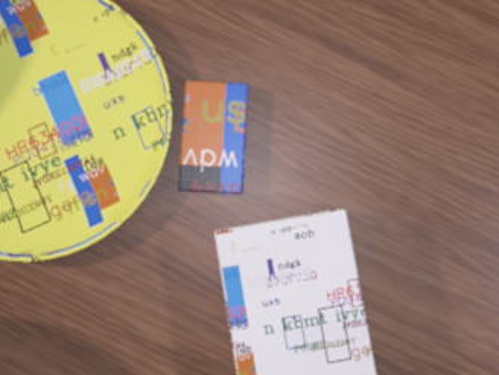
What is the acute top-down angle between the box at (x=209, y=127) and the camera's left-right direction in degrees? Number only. 87
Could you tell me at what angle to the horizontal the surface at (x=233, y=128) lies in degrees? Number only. 0
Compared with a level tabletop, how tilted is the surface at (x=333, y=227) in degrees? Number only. 0
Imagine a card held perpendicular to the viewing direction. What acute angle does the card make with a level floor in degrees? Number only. 2
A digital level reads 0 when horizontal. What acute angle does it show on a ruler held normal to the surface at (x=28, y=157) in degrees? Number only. 90
